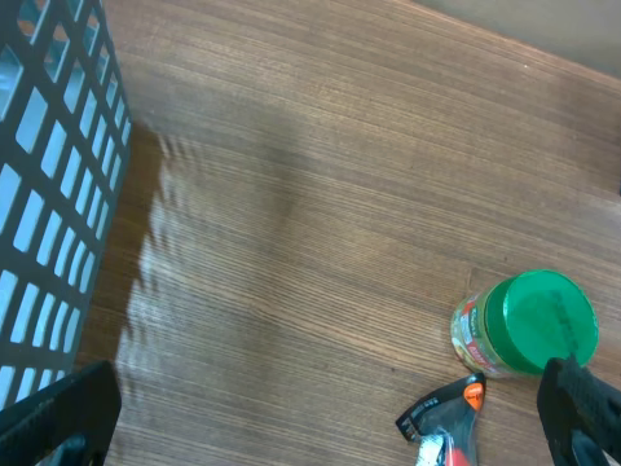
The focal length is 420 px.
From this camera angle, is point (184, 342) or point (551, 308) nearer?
point (551, 308)

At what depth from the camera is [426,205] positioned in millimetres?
374

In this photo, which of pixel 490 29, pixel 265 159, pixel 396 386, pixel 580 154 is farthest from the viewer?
pixel 490 29

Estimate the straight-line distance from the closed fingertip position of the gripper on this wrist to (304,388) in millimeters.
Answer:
230

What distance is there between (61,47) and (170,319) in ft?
0.631

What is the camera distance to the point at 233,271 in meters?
0.336

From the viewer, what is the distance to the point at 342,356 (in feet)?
1.053

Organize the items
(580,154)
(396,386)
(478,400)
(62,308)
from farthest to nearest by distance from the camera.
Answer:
(580,154)
(396,386)
(478,400)
(62,308)

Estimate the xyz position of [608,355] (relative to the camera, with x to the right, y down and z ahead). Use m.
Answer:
(0.255, 0.104, 0.342)

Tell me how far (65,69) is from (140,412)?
221mm

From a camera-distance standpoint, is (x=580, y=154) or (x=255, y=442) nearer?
(x=255, y=442)

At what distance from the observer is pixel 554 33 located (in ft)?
1.468

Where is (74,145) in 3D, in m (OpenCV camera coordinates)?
(-0.125, -0.046, 0.228)

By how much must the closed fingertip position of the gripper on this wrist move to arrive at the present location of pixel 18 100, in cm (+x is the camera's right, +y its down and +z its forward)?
(-11.9, -8.6, 7.5)

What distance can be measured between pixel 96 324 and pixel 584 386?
0.316 m

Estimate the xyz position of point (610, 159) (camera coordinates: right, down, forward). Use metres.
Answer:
(0.310, -0.076, 0.415)

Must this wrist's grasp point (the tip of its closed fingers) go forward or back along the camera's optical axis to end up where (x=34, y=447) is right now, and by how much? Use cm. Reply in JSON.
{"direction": "back", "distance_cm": 2.4}

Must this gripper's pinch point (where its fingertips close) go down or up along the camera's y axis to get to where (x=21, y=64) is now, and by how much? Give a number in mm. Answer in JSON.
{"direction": "up", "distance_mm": 100}

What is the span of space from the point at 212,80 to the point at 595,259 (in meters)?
0.393

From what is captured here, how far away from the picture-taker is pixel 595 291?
361 mm

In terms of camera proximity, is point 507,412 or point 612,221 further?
point 612,221

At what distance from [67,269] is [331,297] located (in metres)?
0.183

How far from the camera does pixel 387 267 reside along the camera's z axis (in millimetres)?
350

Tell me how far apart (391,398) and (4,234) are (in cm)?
26.3

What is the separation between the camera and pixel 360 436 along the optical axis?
0.992 ft

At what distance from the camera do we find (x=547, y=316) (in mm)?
259

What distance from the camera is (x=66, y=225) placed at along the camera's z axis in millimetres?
233
